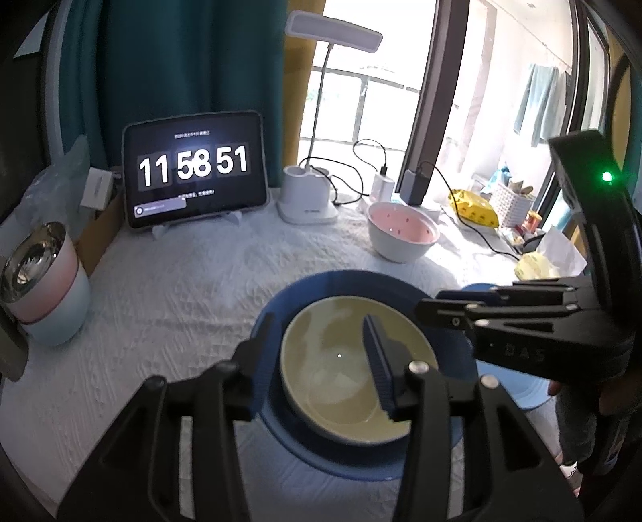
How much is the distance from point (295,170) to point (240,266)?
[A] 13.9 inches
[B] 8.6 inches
B
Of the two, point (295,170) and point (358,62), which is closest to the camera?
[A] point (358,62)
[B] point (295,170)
B
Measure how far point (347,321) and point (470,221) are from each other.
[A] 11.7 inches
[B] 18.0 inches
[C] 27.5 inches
B
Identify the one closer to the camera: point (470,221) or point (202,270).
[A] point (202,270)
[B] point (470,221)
A
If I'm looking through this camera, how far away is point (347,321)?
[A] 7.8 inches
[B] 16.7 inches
A
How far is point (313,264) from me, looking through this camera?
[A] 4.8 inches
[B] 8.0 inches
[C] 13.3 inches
C
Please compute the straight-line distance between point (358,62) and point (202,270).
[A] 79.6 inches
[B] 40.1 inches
A
